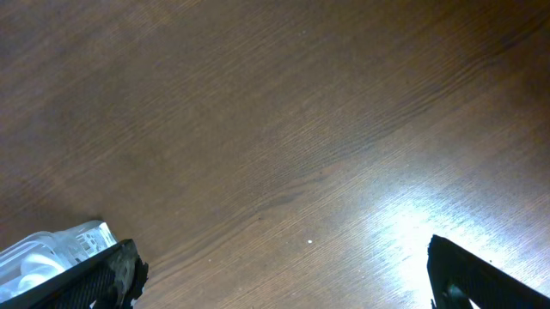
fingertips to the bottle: 10.4 inches.
